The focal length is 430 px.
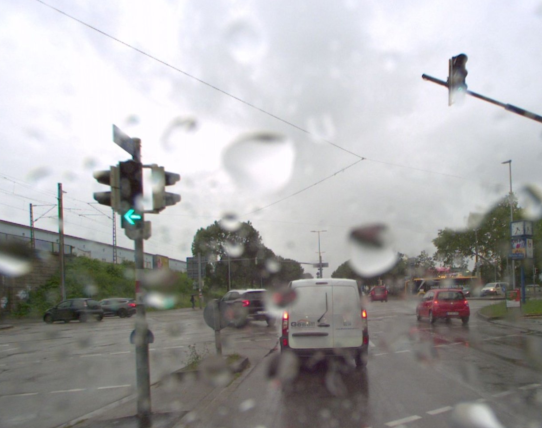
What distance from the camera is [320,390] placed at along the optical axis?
725cm

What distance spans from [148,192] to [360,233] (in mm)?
3790

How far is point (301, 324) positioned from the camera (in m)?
7.69

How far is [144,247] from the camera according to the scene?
578 centimetres

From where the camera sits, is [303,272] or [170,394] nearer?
[170,394]

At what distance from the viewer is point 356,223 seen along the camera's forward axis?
7.92 metres

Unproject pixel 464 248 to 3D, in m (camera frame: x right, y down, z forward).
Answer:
(32.86, 5.56, 69.43)

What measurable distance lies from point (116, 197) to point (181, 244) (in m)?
0.97

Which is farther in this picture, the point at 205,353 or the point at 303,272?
the point at 205,353

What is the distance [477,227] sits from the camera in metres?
70.2

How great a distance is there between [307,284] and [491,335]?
7.67 metres

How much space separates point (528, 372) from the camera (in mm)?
6739

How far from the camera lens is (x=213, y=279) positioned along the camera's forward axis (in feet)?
222

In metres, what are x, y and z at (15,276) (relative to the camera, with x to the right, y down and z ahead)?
(-22.41, 5.71, 40.49)

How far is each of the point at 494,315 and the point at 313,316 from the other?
14.3 m

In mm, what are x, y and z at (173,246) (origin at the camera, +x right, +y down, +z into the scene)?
(-1244, 444, 5818)

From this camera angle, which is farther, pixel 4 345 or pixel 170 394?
pixel 4 345

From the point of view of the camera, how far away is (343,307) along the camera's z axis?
7.68 m

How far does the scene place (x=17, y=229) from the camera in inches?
3252

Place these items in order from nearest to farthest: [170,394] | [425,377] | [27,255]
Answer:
[170,394], [425,377], [27,255]

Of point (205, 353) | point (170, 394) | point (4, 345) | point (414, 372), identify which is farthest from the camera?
point (4, 345)

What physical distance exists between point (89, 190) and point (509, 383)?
659 cm

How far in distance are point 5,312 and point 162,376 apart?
133 feet
